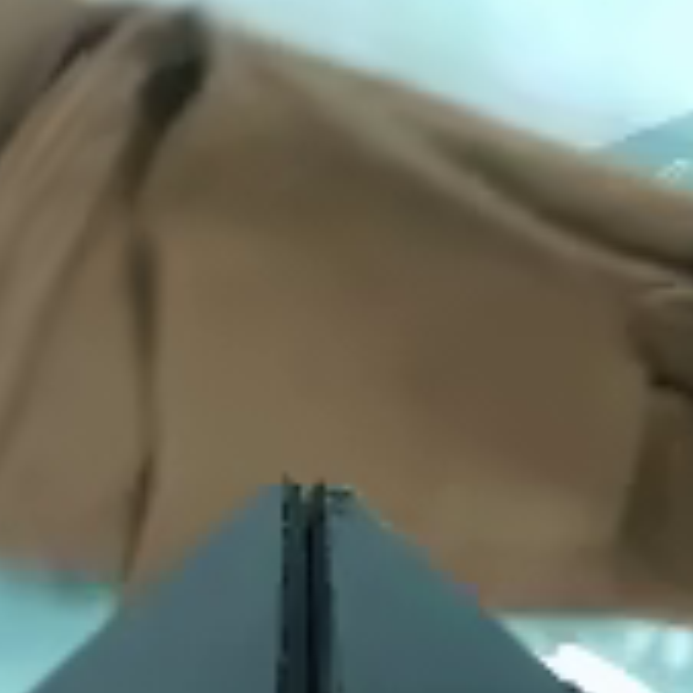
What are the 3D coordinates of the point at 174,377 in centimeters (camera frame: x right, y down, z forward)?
(-4.9, 0.9, 41.9)

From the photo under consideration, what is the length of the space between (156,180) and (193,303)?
3.7 cm

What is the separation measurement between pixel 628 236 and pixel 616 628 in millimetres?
136

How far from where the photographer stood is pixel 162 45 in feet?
1.33

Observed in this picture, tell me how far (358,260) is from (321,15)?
0.07 meters

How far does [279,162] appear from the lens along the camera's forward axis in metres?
0.43

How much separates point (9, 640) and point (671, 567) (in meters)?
0.24

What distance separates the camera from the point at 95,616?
412mm

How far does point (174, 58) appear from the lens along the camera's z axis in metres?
0.41

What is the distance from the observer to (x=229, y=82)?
0.42 metres

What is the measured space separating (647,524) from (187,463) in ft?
0.58

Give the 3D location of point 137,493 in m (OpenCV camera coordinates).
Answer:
(-0.059, 0.042, 0.416)

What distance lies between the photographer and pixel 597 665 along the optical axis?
0.51 metres

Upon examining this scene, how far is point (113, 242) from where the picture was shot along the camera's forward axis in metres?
0.41

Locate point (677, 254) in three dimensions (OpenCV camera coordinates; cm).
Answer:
(11.4, -3.2, 51.0)

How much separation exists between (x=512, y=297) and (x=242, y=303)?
9.7 cm

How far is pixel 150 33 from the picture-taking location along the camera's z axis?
1.322 ft

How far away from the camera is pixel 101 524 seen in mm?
411
